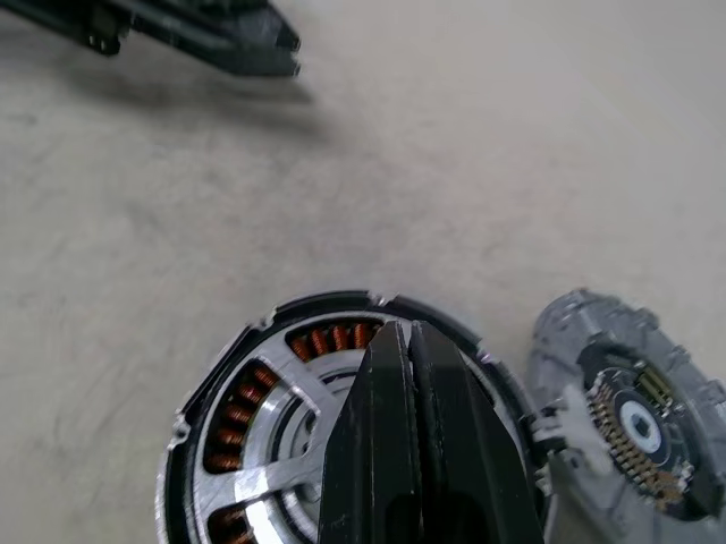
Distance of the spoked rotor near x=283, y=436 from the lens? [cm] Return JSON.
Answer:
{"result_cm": 10.3}
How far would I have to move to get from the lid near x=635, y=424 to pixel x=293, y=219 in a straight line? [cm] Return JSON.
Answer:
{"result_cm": 13.9}
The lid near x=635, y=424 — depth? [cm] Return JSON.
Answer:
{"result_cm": 13.9}
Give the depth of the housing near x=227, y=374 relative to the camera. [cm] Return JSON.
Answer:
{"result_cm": 10.4}
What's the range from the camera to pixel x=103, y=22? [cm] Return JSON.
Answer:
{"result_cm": 16.9}
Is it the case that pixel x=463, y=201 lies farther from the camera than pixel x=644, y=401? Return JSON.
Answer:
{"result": true}
